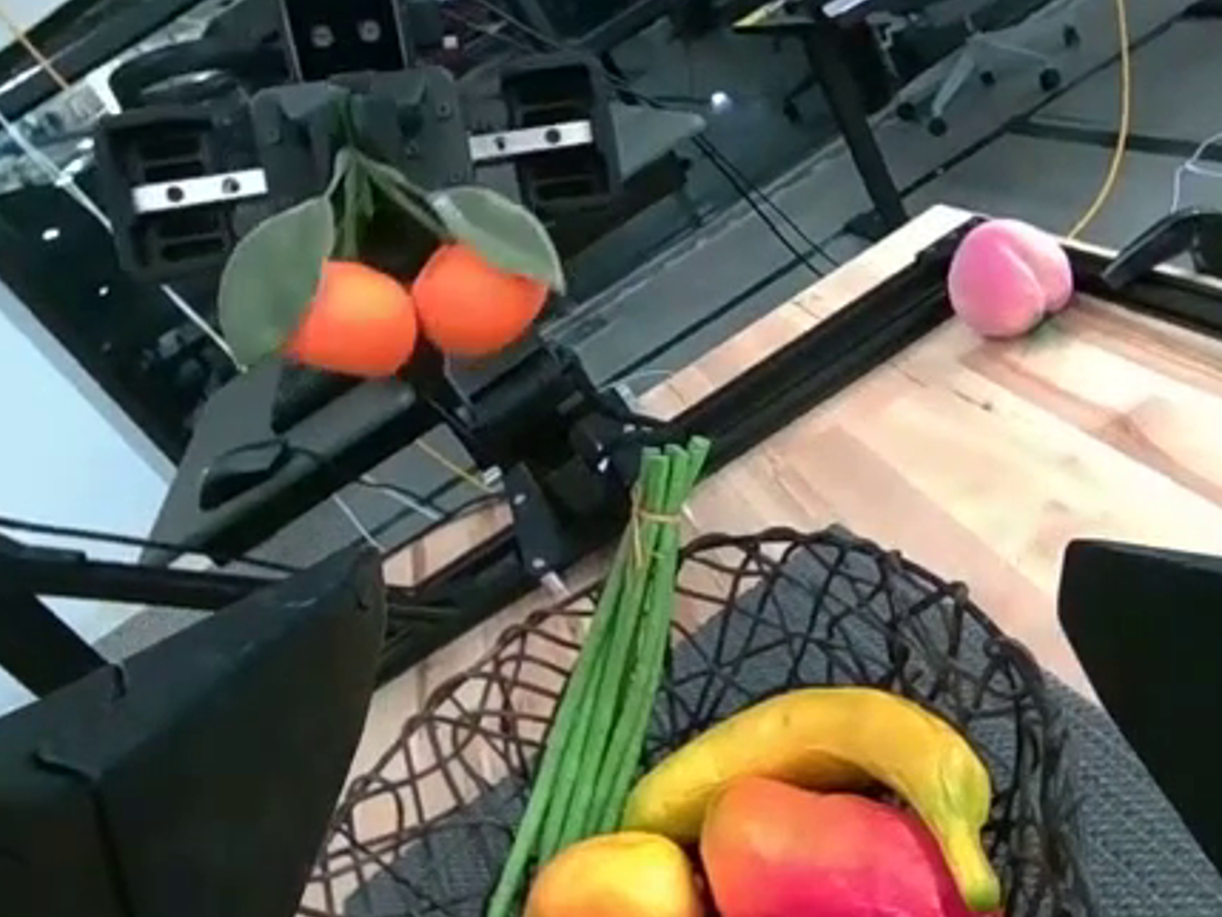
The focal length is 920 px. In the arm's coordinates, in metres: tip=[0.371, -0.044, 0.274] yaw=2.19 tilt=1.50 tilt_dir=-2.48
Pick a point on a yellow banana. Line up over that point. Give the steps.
Yellow banana: at (810, 744)
Where the gripper would land: below the image
Gap right in the image ≈ -0.050 m
Gap up in the image ≈ 0.181 m
Image right, in the arm's axes = (cos(yaw), sin(yaw)) = (cos(2.19), sin(2.19)) = (-0.580, 0.814)
Image up, in the arm's axes = (-sin(yaw), cos(yaw)) = (-0.814, -0.580)
Move = gap right × image right + gap up × image up = -0.050 × (-0.580, 0.814) + 0.181 × (-0.814, -0.580) = (-0.118, -0.146) m
Target = tip + move = (0.371, -0.044) + (-0.118, -0.146) = (0.253, -0.190) m
Distance to move = √((-0.118)² + (-0.146)²) = 0.188 m
Lined up to begin with (within 0.02 m)? 0.188 ≥ 0.02, so no
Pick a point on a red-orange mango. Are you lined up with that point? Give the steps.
Red-orange mango: at (836, 864)
Where the gripper would land: below the image
Gap right in the image ≈ -0.052 m
Gap up in the image ≈ 0.128 m
Image right, in the arm's axes = (cos(yaw), sin(yaw)) = (cos(2.19), sin(2.19)) = (-0.580, 0.814)
Image up, in the arm's axes = (-sin(yaw), cos(yaw)) = (-0.814, -0.580)
Move = gap right × image right + gap up × image up = -0.052 × (-0.580, 0.814) + 0.128 × (-0.814, -0.580) = (-0.074, -0.117) m
Target = tip + move = (0.371, -0.044) + (-0.074, -0.117) = (0.297, -0.161) m
Distance to move = √((-0.074)² + (-0.117)²) = 0.138 m
Lined up (within 0.02 m)? 0.138 ≥ 0.02, so no
